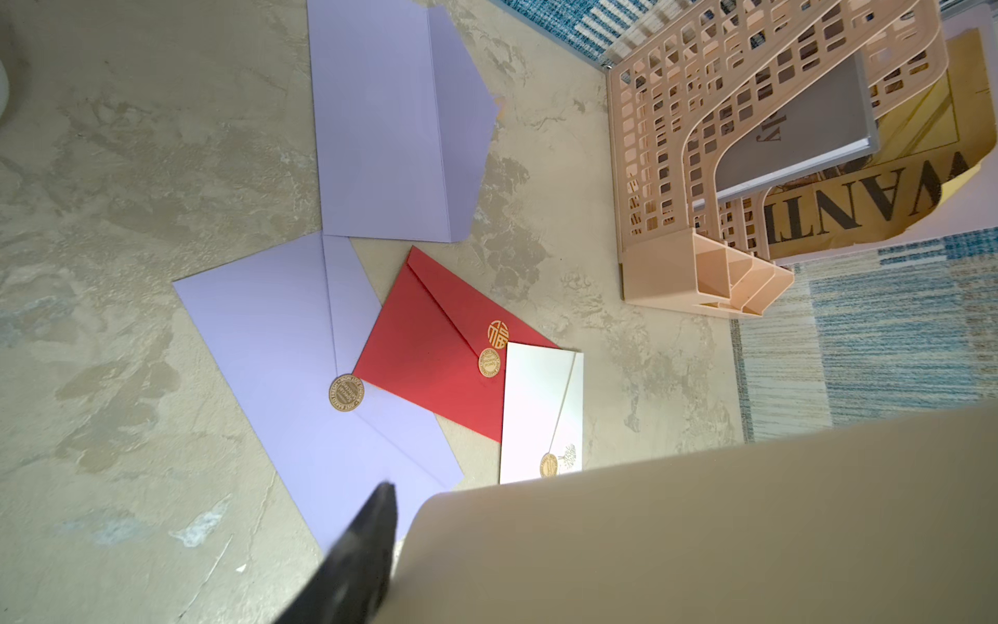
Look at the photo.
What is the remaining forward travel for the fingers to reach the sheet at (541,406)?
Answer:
around 20.8 cm
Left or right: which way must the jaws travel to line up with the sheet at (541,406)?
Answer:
right
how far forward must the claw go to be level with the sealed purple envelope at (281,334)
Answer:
around 13.8 cm
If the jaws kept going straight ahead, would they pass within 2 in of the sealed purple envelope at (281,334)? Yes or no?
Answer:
no
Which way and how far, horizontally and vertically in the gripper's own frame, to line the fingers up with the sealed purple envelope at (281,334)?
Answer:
left 13.5 cm, down 3.6 cm
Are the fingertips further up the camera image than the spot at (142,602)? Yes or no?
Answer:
yes
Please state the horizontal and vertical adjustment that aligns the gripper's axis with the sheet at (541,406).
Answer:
right 5.9 cm, down 15.8 cm
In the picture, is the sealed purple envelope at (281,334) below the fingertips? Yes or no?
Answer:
no
